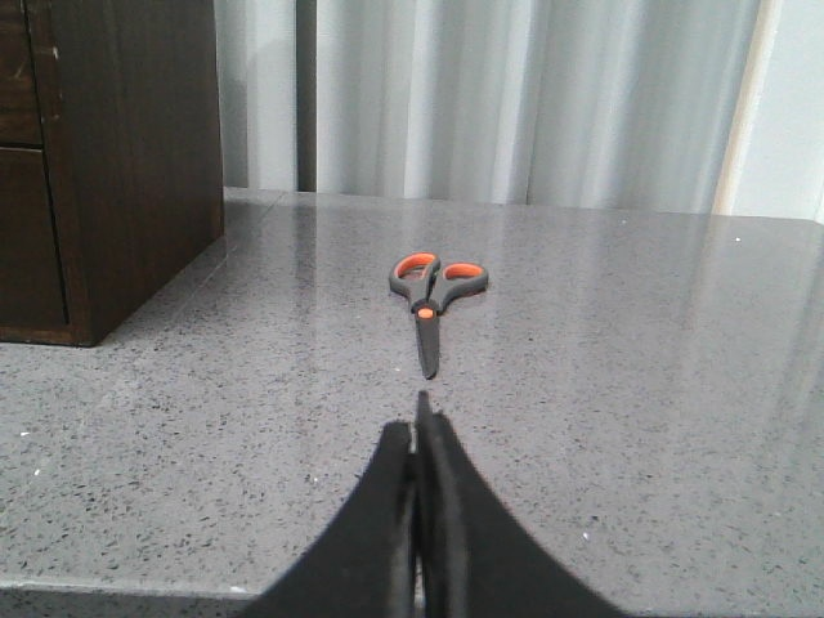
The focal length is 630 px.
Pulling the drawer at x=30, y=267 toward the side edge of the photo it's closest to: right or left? left
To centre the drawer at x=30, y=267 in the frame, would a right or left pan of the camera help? left
